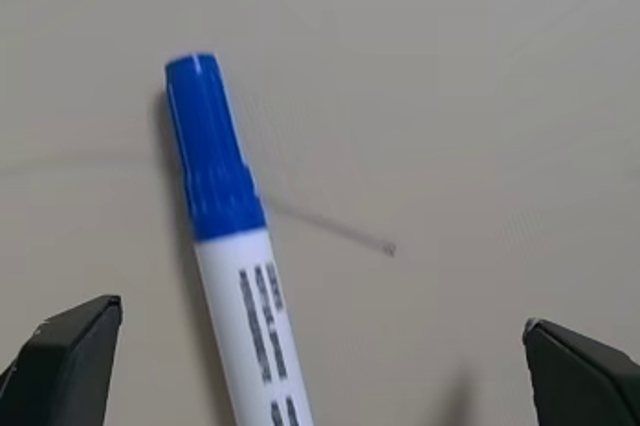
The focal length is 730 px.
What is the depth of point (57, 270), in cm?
14.0
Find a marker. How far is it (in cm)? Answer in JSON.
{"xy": [233, 248], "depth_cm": 13.1}
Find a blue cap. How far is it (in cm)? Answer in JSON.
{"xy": [217, 179], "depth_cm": 13.1}
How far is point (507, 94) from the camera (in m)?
0.147
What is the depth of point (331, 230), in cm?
14.5
